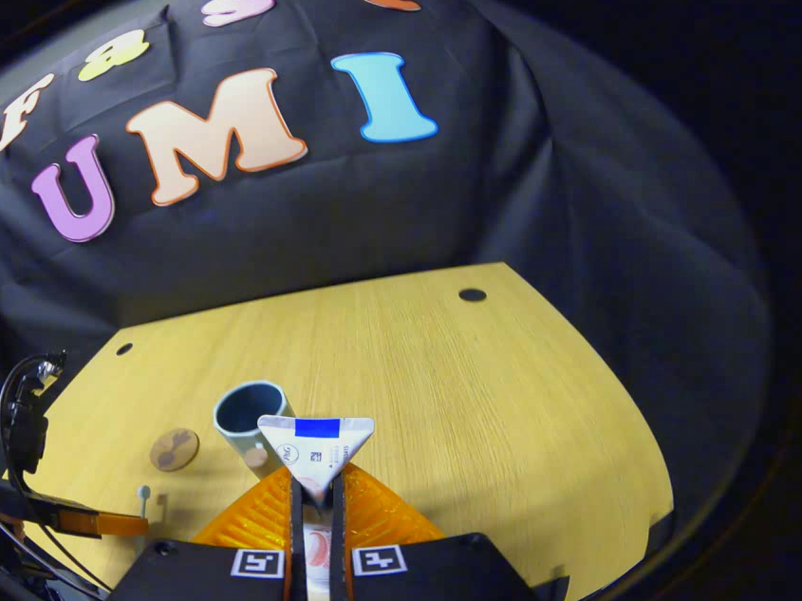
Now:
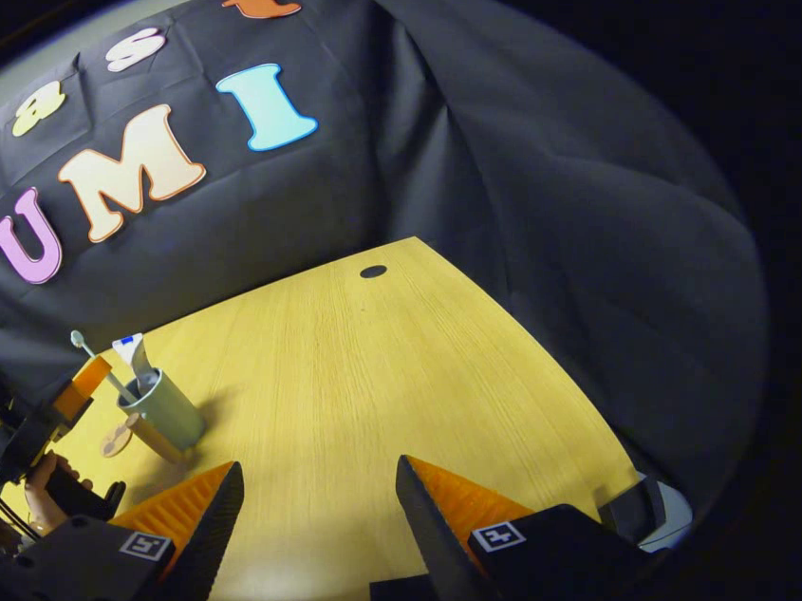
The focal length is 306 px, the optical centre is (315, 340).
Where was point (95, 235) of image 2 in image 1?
[160, 198]
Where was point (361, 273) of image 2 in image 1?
[459, 294]
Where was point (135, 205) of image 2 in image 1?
[216, 171]
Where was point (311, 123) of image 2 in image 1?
[431, 126]
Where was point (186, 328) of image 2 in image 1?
[250, 319]
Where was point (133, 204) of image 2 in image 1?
[214, 170]
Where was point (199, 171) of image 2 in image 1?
[300, 148]
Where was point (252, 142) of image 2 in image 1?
[366, 131]
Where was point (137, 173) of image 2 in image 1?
[225, 136]
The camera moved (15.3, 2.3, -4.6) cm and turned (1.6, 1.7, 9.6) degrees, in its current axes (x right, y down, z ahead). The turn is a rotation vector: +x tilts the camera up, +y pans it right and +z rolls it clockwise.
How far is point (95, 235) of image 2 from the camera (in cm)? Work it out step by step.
Match in image 1: (160, 198)
Lens distortion: too large to triangulate
Depth by eye ≈ 63.5 cm
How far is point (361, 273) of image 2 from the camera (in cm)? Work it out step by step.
Match in image 1: (459, 294)
Lens distortion: too large to triangulate
Depth by eye ≈ 60.9 cm
